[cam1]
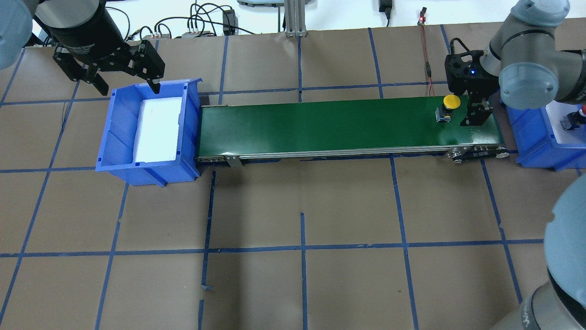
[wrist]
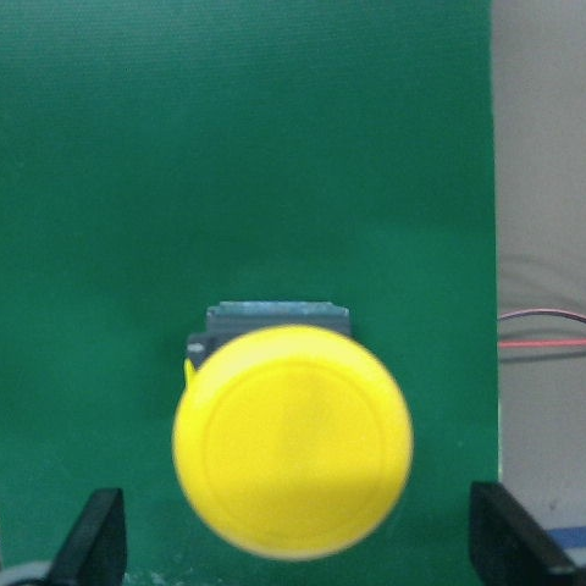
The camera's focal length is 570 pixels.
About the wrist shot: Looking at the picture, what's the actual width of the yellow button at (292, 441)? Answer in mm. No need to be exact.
60
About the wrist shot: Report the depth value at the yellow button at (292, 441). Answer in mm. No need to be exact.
136
